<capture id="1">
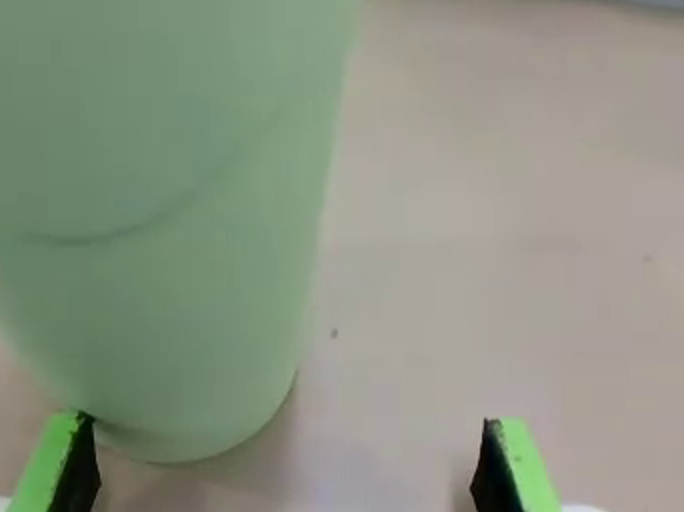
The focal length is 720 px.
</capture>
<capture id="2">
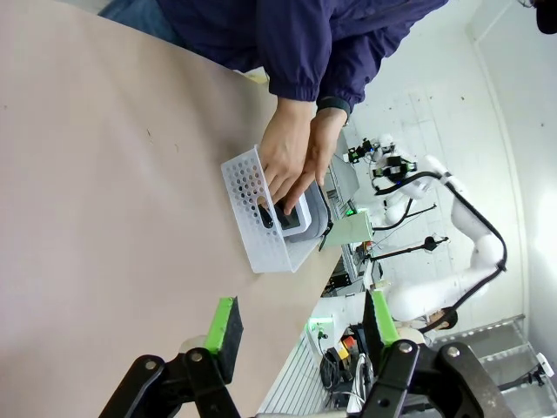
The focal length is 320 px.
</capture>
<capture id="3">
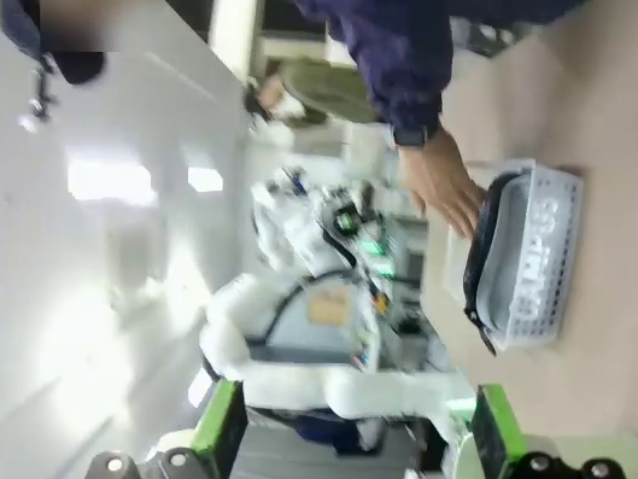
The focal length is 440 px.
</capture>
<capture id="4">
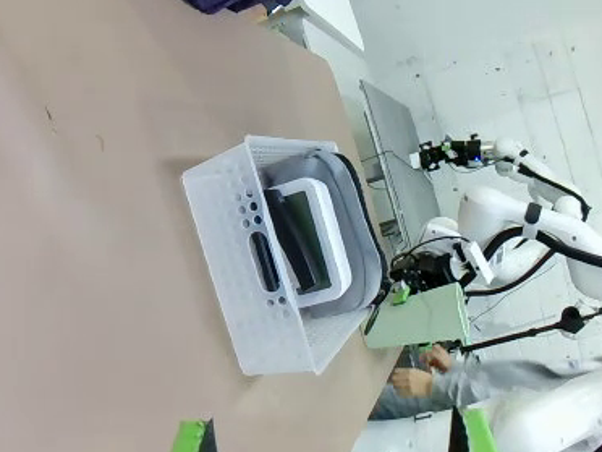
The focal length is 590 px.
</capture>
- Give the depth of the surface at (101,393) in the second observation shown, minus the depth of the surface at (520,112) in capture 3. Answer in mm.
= -392
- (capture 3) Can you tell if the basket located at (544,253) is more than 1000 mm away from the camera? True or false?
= false
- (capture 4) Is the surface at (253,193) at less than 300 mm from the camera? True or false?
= false
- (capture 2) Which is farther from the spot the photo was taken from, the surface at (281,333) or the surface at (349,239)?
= surface at (349,239)
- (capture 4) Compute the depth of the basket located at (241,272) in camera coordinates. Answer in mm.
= 503
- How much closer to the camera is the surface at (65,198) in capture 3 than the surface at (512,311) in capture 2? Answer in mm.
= 597
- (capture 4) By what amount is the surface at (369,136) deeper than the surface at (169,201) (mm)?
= 1438
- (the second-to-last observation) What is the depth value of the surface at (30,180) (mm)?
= 1855
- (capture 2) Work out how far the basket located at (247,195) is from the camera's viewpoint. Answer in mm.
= 500
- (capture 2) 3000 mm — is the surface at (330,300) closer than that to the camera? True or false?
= true
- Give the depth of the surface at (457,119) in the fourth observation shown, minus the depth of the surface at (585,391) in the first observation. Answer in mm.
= 2922
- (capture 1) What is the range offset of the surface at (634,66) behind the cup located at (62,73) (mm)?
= 207
